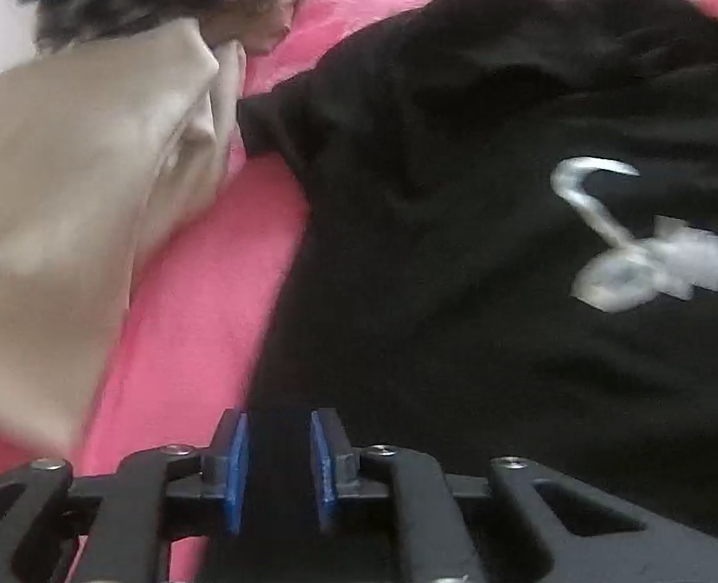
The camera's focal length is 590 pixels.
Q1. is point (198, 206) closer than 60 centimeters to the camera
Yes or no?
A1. yes

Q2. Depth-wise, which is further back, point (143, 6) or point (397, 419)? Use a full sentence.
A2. Of point (143, 6) and point (397, 419), the one with the larger depth is point (143, 6).

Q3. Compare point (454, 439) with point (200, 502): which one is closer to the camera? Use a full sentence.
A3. Looking at point (454, 439) and point (200, 502), what sits nearer the lens is point (200, 502).

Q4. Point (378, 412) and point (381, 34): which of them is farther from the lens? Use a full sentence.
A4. Of point (378, 412) and point (381, 34), the more remote from the camera is point (381, 34).

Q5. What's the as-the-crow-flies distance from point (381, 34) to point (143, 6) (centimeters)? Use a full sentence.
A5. Point (381, 34) and point (143, 6) are 14.3 centimeters apart.

